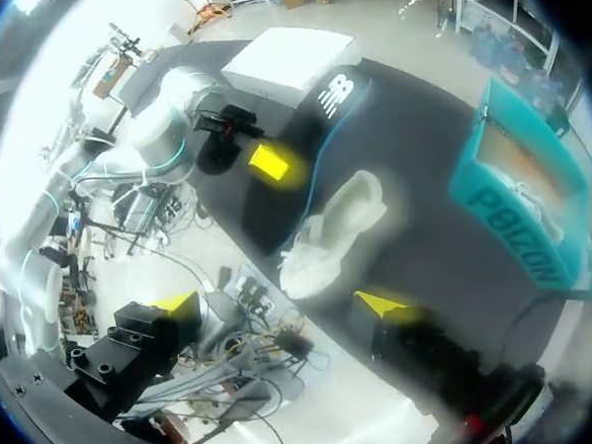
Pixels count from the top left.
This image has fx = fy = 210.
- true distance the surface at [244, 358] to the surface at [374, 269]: 102.7cm
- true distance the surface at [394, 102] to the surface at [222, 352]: 129.9cm
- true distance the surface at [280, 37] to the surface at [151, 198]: 171.0cm
